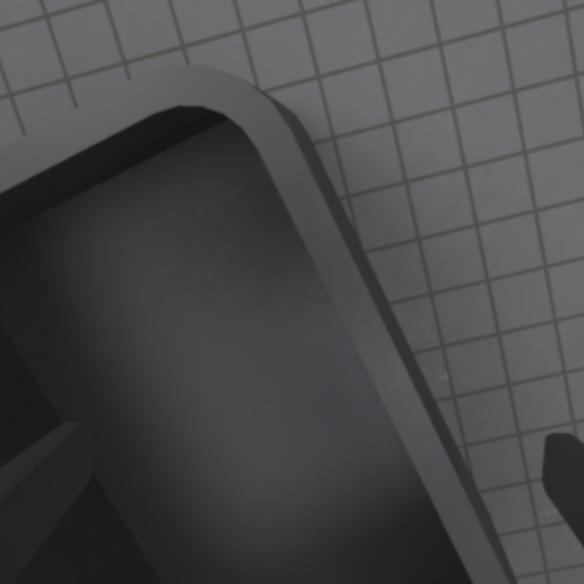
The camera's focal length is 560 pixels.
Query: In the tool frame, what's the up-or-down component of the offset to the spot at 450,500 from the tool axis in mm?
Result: down: 16
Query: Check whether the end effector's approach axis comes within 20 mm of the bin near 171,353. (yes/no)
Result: no
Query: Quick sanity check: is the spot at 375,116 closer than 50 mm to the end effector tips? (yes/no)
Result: no
